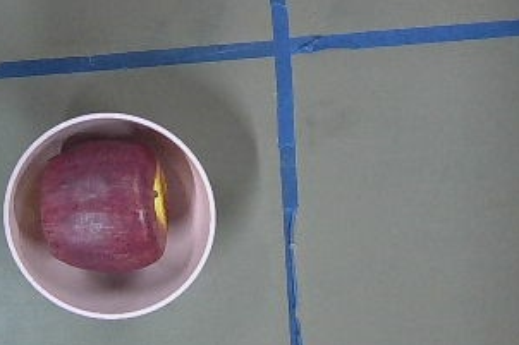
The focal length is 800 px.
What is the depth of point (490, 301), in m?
0.511
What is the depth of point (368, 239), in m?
0.505
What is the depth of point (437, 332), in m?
0.515
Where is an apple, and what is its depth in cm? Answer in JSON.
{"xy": [103, 213], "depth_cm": 43.6}
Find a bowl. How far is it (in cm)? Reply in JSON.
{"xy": [112, 296], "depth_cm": 47.2}
